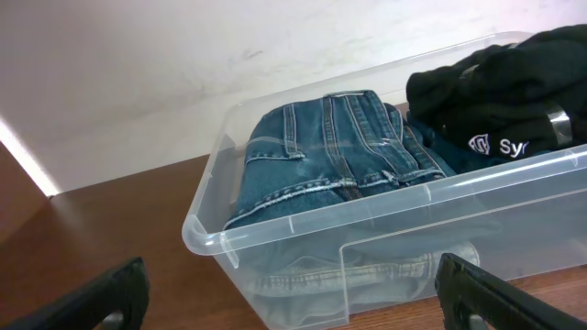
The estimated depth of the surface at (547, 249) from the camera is 231 mm.
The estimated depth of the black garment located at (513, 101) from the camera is 245 mm.
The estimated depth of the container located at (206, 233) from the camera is 204 mm.
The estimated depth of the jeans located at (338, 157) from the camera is 263 mm.
